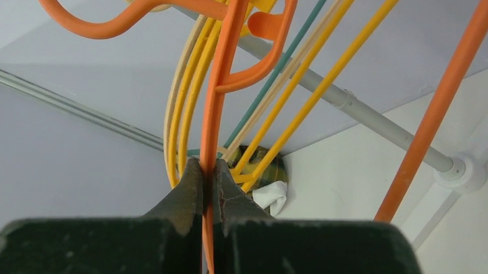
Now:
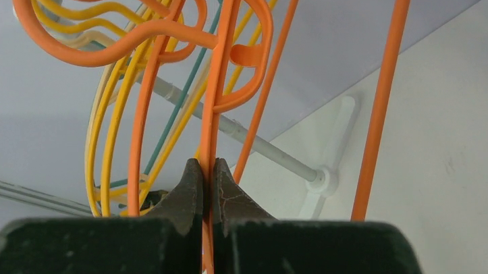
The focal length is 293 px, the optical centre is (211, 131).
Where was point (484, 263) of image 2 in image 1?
out of view
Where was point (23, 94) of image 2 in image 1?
[133, 45]
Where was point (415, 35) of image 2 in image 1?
out of view
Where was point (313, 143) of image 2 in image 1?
[455, 121]
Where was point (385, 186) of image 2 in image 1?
out of view
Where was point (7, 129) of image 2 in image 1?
[121, 77]
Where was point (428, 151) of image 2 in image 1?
out of view
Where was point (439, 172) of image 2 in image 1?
out of view
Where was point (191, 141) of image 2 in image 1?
[293, 101]
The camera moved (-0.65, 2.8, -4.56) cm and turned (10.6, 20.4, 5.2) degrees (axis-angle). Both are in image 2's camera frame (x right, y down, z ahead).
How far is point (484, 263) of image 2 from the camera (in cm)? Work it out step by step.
Same point in image 1: out of view, so can't triangulate
Depth by eye ≈ 36.1 cm
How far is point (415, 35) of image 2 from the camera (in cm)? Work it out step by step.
Same point in image 1: out of view, so can't triangulate
Depth by eye ≈ 54.1 cm
